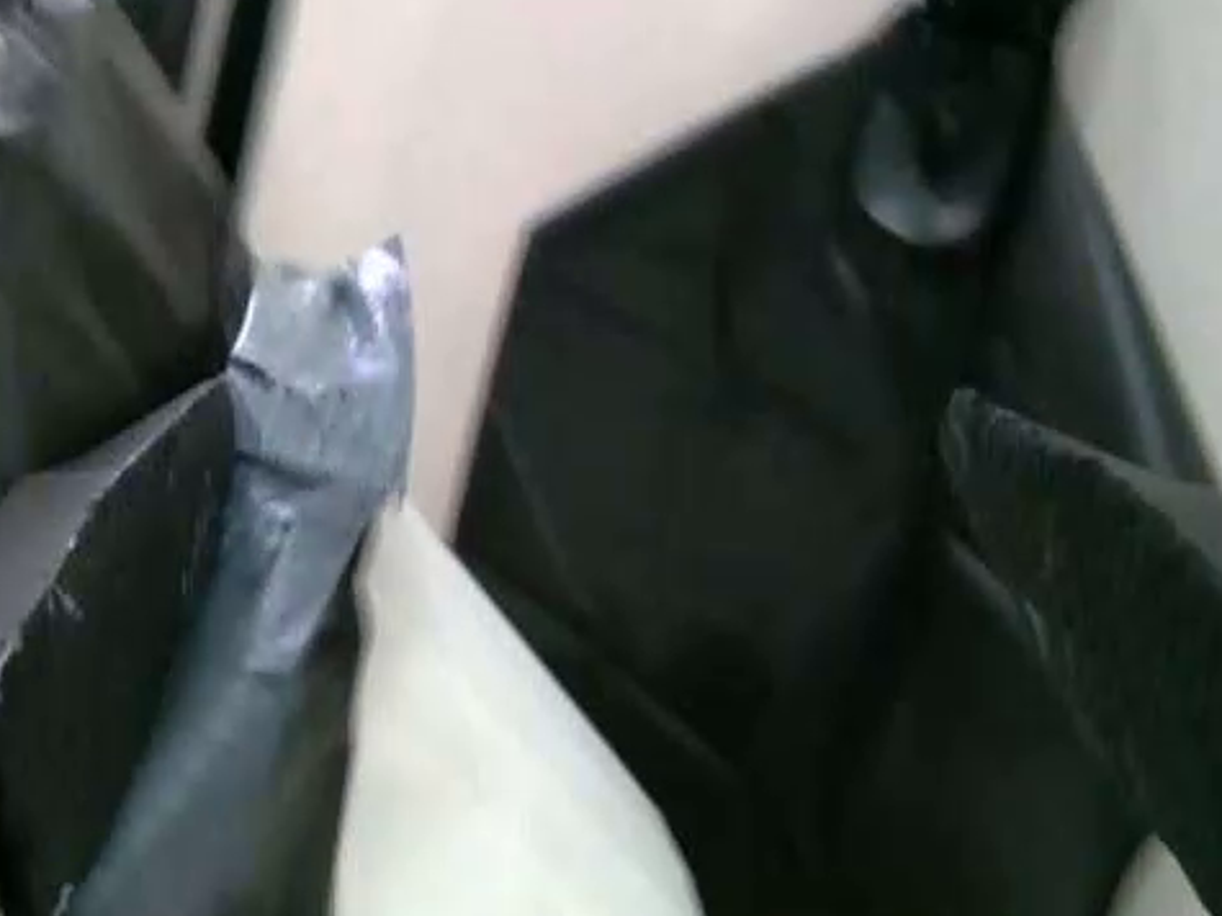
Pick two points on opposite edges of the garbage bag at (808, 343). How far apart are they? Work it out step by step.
Real size ≈ 19.1 cm
Edge pixels: (519, 294), (965, 370)
Size in the image = √((965 - 519)² + (370 - 294)²) = 452 px
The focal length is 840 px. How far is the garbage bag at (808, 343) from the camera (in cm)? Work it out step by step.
Depth = focal length × real size / size in the image = 840 × 19.1 / 452 = 35.5 cm
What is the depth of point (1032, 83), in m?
0.280
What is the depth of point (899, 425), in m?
0.315
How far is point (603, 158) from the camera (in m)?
0.455
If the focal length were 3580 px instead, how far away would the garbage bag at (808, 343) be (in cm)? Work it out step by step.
Depth = focal length × real size / size in the image = 3580 × 19.1 / 452 = 151.3 cm
